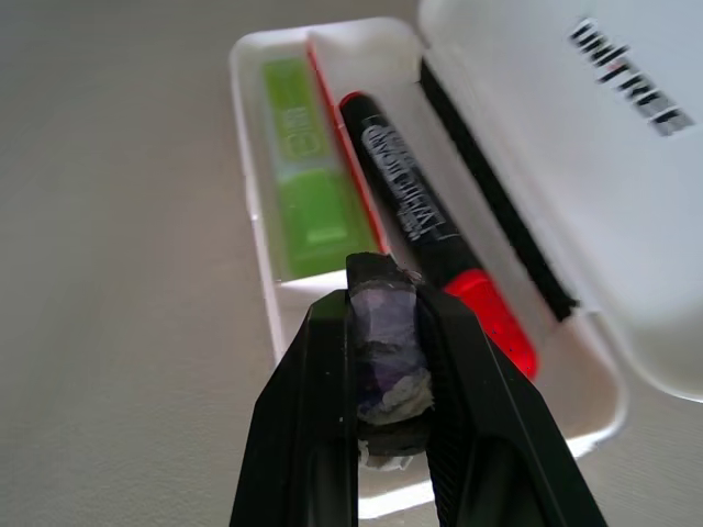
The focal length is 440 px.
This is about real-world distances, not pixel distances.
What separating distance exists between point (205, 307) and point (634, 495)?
136 mm

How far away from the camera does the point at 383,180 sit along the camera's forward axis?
0.498 ft

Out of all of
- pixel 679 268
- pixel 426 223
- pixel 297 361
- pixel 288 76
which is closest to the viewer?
pixel 297 361

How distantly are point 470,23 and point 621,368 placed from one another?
0.472ft

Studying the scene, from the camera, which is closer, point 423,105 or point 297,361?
point 297,361

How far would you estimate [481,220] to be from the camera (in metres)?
0.157

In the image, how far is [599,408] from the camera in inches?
4.44

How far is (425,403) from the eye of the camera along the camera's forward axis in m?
0.073

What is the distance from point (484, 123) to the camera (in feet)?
0.541

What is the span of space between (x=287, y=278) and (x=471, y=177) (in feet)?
0.272

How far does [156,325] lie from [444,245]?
0.323 feet

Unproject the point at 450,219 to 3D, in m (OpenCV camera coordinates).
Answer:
(0.033, -0.014, 0.141)

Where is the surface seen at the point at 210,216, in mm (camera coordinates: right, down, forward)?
(-53, -17, 168)

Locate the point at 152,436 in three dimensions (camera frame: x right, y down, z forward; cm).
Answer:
(-5.8, 5.2, 12.8)

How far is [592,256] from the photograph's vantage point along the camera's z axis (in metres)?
0.129

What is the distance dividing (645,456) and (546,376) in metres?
0.031

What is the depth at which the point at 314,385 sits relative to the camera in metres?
0.063

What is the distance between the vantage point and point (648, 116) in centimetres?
12.2

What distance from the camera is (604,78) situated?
0.439 ft

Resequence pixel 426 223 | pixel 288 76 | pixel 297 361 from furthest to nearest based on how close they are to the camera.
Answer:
pixel 288 76 > pixel 426 223 > pixel 297 361

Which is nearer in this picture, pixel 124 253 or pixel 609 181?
pixel 609 181

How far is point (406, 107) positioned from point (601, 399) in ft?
0.447

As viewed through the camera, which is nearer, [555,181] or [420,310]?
[420,310]
